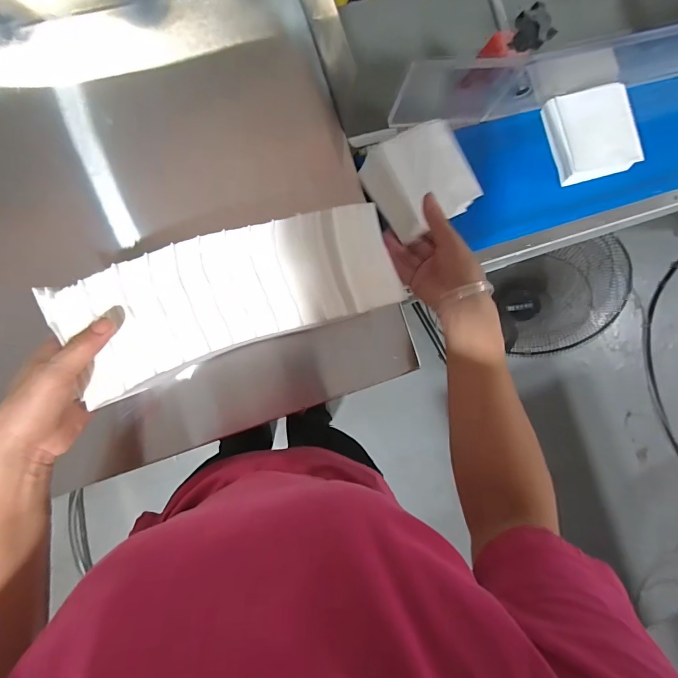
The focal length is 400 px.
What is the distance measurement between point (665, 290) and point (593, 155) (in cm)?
142.2

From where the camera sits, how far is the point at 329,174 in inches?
18.92

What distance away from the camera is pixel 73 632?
0.19 m

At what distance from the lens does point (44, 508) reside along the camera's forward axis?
318 mm

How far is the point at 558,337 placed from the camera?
3.976ft

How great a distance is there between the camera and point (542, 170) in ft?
1.76

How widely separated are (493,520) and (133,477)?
1.23 m

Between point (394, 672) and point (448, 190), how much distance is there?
1.451ft

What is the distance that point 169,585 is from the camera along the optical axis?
0.20 meters

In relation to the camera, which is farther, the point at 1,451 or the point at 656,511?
the point at 656,511

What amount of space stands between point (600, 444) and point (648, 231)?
819 mm

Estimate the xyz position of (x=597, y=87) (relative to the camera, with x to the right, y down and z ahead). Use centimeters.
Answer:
(32.7, -31.8, 50.6)

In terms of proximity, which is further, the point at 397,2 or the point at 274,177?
the point at 397,2

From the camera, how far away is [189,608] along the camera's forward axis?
0.19 metres

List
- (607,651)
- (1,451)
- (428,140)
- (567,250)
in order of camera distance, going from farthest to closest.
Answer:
(567,250) → (428,140) → (1,451) → (607,651)

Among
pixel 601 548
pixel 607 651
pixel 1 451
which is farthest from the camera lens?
pixel 601 548

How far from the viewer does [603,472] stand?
4.903 feet

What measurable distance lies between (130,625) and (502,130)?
0.63 meters

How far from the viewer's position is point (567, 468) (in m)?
1.41

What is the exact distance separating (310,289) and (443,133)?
0.869 ft

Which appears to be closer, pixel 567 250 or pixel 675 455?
pixel 567 250

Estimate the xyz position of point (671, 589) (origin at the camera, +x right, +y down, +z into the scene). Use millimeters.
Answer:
(1227, 925, 1477)

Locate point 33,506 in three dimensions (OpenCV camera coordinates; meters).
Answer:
(-0.236, 0.130, 0.310)
